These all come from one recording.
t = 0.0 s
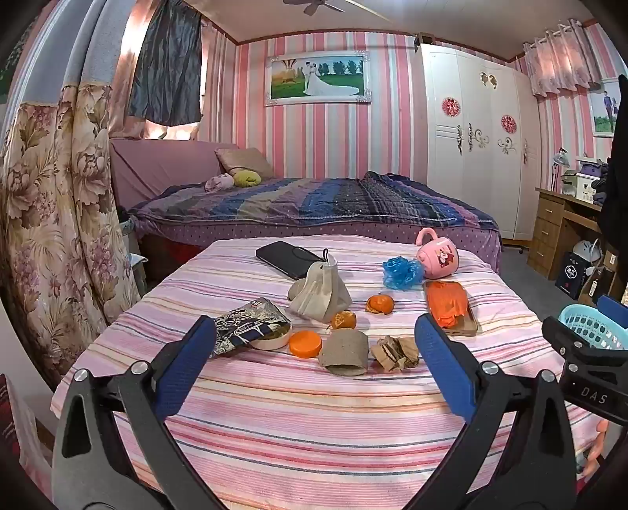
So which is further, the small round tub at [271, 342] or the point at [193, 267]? point at [193, 267]
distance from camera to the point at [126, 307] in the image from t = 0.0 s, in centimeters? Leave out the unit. 46.6
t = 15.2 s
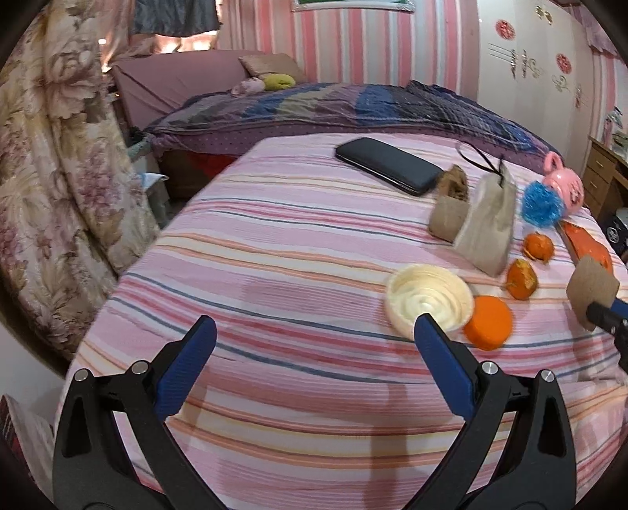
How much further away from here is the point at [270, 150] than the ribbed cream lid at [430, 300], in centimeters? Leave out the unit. 23.9
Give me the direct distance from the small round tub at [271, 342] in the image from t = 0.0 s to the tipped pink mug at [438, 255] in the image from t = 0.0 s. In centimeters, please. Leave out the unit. 33.6
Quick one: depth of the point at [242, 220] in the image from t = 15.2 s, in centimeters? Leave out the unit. 23.9
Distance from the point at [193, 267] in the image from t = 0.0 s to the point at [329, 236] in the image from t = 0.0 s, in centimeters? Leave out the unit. 33.3
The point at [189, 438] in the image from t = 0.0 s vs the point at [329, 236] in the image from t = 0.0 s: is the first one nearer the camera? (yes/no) yes
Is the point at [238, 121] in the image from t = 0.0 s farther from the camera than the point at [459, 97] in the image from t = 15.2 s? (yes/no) yes
